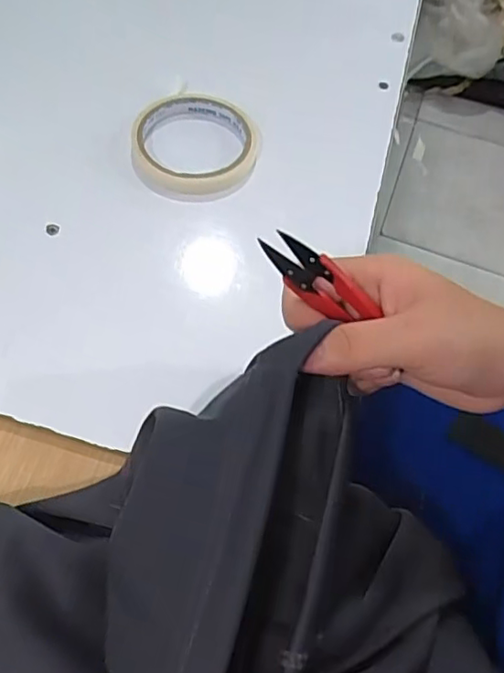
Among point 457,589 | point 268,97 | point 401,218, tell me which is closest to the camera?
point 457,589

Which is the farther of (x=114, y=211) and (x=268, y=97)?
(x=268, y=97)

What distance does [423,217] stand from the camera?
1408 millimetres

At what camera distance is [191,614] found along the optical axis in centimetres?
23.5

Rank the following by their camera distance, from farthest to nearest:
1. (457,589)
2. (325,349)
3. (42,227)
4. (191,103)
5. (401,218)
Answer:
(401,218), (191,103), (42,227), (457,589), (325,349)

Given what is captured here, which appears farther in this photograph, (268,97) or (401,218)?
(268,97)

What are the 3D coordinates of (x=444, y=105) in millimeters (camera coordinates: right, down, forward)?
(511, -614, 1572)

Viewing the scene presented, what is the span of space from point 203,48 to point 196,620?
150.3cm

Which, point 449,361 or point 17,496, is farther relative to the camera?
point 17,496

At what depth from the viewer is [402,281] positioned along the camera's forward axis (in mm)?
274

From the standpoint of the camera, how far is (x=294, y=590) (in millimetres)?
282

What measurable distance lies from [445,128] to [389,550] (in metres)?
1.439

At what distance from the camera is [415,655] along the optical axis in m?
0.295

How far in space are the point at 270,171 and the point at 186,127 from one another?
4.671ft

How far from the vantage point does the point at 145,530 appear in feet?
0.843

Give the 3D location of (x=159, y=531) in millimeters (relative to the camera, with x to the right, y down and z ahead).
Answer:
(-39, 82, 253)

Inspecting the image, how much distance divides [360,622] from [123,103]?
54.82 inches

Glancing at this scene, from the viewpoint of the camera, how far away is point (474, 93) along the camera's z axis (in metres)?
1.561

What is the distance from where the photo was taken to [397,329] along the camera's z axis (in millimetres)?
250

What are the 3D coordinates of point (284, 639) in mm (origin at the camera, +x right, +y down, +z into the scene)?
(15, 134, 271)

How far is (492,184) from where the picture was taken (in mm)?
1477

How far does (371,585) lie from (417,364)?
135 mm

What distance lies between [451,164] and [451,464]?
124.3 cm
